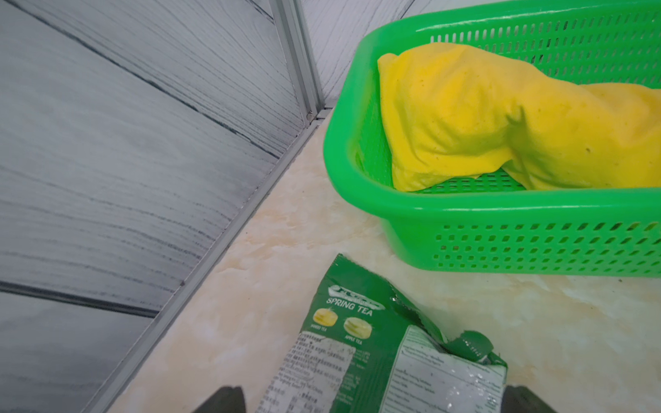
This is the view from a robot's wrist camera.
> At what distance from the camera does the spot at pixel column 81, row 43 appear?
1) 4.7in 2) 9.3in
2
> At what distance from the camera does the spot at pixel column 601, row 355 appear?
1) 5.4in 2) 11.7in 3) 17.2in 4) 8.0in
1
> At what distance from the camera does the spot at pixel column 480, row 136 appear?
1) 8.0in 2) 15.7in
1
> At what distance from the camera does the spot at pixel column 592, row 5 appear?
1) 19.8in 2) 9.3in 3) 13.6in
2
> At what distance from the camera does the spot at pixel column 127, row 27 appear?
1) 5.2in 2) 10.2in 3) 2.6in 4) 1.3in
2
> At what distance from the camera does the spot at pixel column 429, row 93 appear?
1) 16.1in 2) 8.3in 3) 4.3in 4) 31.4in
2
